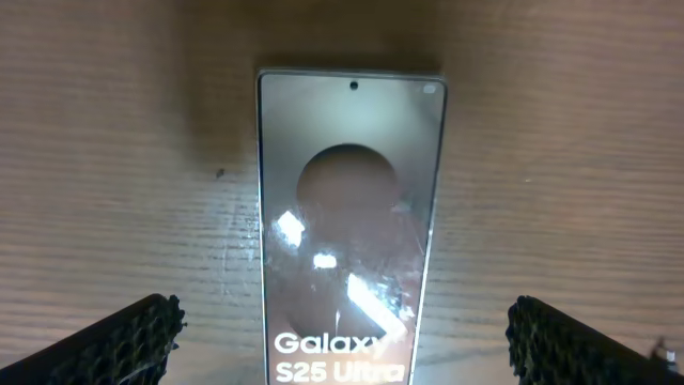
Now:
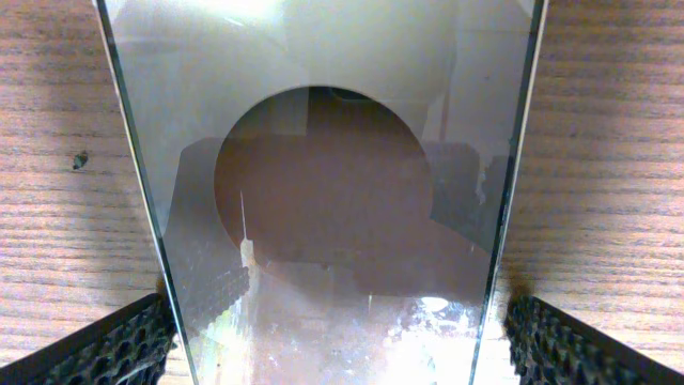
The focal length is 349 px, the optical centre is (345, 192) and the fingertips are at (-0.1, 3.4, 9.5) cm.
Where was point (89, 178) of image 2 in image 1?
[222, 183]
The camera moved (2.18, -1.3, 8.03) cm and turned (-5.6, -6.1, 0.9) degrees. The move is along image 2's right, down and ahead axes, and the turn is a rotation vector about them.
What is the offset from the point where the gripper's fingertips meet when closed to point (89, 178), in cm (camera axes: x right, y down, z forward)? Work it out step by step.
In image 1: (222, 183)
Lens distortion: small
Corrected for the turn = (222, 183) rotated by (5.6, 6.1, -0.9) degrees = (261, 151)
Disparity in x = 261 - 89 = 172 px
Pixels from centre = 261 - 345 = -84 px
Depth = (focal length * move right - pixels from centre * move ahead) / disparity = (349 * 2.18 - (-84) * 8.03) / 172 = (760.82 - (-674.52)) / 172 = 1435.34 / 172 = 8.3 cm
Right of the camera = (x - centre x) * depth / focal length = (89 - 345) * 8.3 / 349 = -6.1 cm
Down from the camera = (y - centre y) * depth / focal length = (178 - 192) * 8.3 / 349 = -0.3 cm
From the fingertips = (right, down, depth) - fingertips = (-6.1, -0.3, 8.3) - (-0.1, 3.4, 9.5) = (-6.0, -3.7, -1.2) cm
Between the fingers? no
